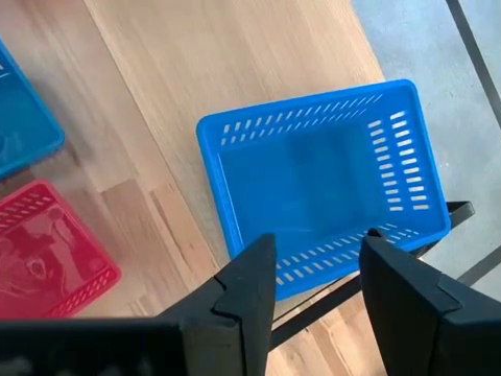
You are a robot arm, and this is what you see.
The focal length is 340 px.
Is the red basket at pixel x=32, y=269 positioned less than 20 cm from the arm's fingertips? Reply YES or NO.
NO
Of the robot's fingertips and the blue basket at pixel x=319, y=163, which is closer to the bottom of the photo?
the robot's fingertips
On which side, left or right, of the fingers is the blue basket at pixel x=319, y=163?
right
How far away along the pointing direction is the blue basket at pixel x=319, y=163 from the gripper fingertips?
0.164 m
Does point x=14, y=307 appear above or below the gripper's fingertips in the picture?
below
